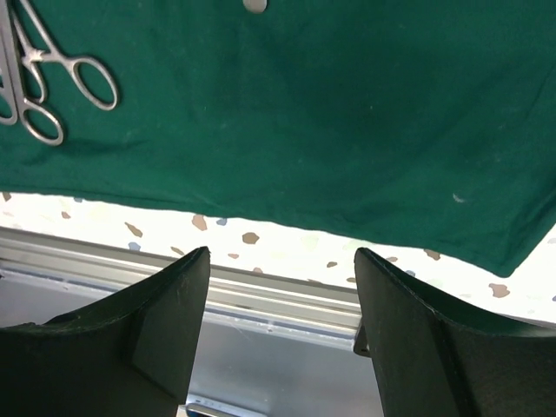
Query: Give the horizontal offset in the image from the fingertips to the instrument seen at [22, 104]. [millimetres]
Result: Left 152mm.
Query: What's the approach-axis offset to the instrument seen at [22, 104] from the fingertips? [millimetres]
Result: 93mm.
